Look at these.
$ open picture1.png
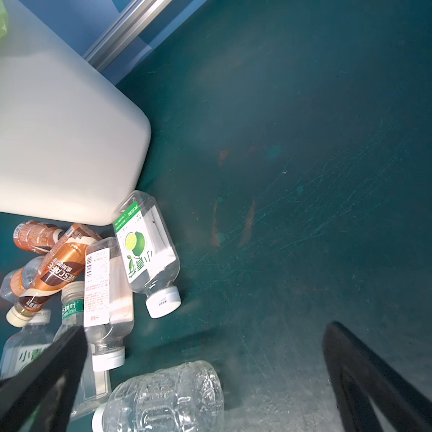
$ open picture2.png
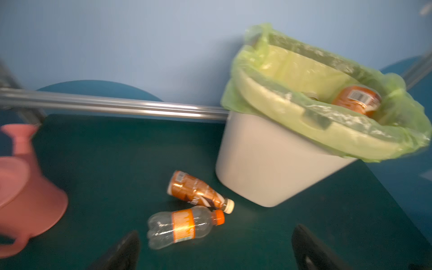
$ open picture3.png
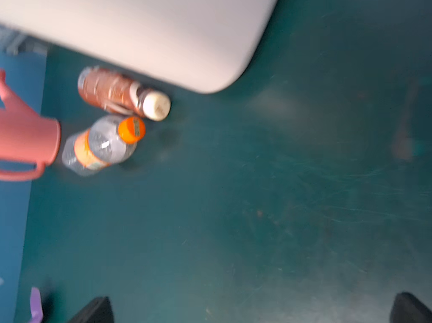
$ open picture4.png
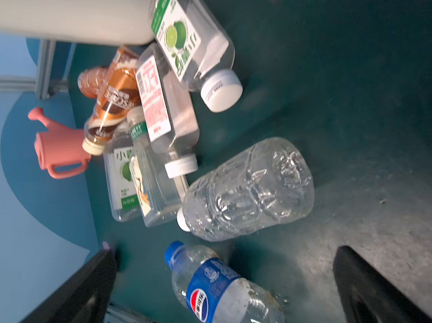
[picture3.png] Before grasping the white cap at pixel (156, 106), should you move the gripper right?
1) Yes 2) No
2) No
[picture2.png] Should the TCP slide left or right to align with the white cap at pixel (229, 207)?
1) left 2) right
2) right
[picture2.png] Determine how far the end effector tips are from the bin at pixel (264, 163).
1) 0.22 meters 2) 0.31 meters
1) 0.22 meters
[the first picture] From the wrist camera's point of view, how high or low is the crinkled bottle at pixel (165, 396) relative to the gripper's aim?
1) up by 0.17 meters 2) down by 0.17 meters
2) down by 0.17 meters
